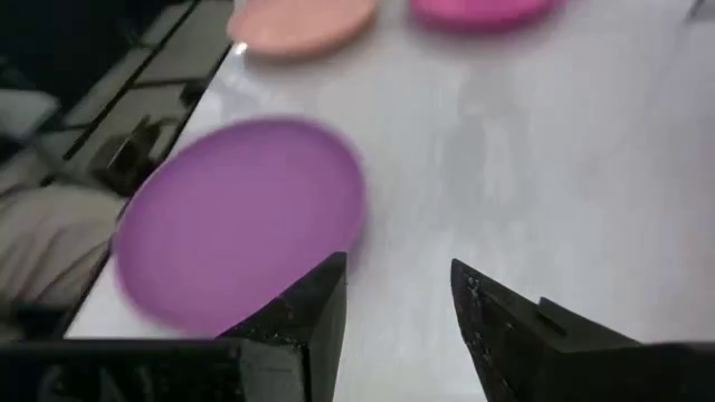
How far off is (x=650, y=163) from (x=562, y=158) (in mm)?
61

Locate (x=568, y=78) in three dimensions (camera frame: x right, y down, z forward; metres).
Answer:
(0.201, -0.119, 0.343)

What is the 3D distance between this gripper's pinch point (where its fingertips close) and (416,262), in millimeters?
156

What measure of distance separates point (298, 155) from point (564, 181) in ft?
0.730

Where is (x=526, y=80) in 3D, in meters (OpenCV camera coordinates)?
(0.165, -0.120, 0.353)

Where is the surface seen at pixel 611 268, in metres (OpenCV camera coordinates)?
(0.164, 0.043, 0.232)

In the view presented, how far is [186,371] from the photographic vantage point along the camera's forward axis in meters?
0.036

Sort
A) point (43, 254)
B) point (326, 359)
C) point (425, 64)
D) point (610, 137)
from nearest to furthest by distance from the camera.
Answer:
1. point (326, 359)
2. point (610, 137)
3. point (425, 64)
4. point (43, 254)

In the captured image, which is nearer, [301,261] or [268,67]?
[301,261]

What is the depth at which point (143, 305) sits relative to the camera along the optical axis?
0.822 ft

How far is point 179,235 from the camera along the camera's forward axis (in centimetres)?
30.3

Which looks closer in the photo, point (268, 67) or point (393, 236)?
point (393, 236)

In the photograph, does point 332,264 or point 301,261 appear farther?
point 301,261

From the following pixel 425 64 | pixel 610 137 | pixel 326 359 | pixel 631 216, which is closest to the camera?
pixel 326 359

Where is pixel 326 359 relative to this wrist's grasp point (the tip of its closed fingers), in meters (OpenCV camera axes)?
(-0.017, 0.015, -0.032)

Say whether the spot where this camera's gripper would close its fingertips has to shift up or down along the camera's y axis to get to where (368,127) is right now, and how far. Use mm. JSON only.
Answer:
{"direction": "up", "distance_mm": 92}

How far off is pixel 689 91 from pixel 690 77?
0.77 inches

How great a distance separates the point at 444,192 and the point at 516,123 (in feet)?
0.329

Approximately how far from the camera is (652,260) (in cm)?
22.9

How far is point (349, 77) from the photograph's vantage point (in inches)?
16.19

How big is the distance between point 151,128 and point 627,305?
401 mm

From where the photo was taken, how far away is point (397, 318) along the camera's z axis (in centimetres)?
23.9

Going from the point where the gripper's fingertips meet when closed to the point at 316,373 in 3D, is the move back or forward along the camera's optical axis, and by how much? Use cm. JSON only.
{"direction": "back", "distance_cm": 4.1}

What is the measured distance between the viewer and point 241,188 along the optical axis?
323mm

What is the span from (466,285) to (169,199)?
0.288 meters

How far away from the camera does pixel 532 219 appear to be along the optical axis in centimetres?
26.3

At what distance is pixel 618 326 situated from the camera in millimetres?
211
